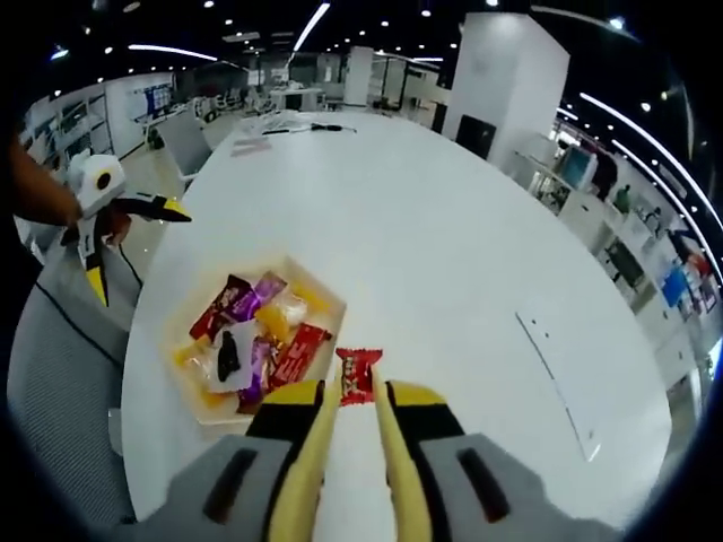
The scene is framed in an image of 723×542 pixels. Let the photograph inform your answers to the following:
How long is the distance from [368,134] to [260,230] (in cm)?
78.7

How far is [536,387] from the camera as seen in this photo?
228 mm

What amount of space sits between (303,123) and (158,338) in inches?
44.01

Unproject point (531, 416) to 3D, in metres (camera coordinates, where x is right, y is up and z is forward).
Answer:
(0.221, -0.176, 0.201)

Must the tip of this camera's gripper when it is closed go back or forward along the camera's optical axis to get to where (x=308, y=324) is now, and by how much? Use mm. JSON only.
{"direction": "forward", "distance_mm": 130}

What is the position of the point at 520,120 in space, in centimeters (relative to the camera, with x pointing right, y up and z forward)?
(179.7, 173.3, 171.0)

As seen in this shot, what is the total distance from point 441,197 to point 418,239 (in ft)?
0.709

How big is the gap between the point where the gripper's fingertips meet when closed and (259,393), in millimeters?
129

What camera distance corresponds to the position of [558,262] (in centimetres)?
43.7

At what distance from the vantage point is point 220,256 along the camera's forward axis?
0.329 m

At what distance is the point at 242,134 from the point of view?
32.73 inches

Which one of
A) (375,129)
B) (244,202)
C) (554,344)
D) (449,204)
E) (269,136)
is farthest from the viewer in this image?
(375,129)

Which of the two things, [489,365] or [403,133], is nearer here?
[489,365]

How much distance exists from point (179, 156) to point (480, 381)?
1505mm

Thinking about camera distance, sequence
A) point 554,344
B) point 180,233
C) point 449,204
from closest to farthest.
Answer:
point 554,344 < point 180,233 < point 449,204

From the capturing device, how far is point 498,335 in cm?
28.4

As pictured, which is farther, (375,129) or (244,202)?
(375,129)

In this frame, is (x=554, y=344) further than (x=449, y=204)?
No

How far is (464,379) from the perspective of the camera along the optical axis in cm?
23.9

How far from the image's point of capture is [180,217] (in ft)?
0.827

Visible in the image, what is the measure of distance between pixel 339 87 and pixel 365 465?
6.545 meters

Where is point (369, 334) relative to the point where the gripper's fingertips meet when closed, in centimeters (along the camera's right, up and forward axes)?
(0.4, -1.2, 14.4)

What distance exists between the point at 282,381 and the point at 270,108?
5.645 metres

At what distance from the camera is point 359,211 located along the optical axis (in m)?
0.446

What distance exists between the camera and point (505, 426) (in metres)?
0.196

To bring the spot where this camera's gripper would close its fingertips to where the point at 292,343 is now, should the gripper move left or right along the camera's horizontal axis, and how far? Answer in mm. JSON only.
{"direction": "left", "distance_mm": 78}

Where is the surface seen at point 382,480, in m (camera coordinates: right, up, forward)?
(0.024, -0.189, 0.160)
